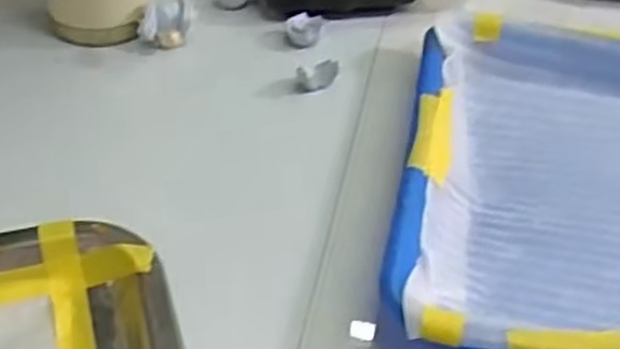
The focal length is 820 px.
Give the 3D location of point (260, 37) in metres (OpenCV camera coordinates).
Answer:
(-0.032, -0.089, 0.530)

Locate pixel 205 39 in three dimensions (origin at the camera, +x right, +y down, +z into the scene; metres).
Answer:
(-0.068, -0.088, 0.528)

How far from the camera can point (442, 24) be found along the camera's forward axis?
1.614 feet

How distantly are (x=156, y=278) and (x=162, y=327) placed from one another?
1.09 inches

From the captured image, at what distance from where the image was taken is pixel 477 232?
0.397 metres

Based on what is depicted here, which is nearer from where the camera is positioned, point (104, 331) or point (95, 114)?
point (104, 331)

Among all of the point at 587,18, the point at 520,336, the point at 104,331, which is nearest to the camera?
the point at 520,336

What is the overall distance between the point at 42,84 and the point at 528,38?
11.55 inches

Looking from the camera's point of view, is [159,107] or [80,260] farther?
[159,107]

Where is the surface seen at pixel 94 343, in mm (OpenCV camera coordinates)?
(-91, 71, 344)

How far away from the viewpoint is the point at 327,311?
36.0 centimetres

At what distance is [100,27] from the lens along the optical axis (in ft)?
1.676

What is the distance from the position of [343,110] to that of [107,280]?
17.5 centimetres

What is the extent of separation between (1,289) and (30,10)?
0.260 metres

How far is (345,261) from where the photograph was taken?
38.2cm

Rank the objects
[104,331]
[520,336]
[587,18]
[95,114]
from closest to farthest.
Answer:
[520,336] < [104,331] < [95,114] < [587,18]

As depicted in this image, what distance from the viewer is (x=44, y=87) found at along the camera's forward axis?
1.592 feet

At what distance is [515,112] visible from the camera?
0.470 meters

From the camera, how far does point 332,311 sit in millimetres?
360

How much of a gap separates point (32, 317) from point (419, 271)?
0.548ft

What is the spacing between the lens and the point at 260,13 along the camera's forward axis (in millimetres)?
555

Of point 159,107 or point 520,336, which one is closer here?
point 520,336

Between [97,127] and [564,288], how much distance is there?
0.269 metres
